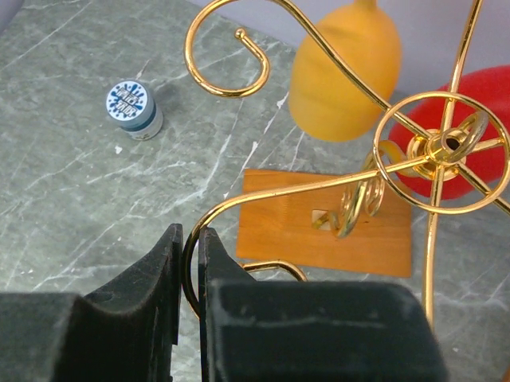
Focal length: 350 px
Please state how far the small blue-lidded jar at pixel 134,111 has to travel left/right, up/down and forward/back, in directions relative to the camera, to get to the gold rack at pixel 429,153. No need to be exact. Right by 198 mm, down by 87 mm, back by 305 mm
I'm curious, is the small blue-lidded jar wider than 30 mm? Yes
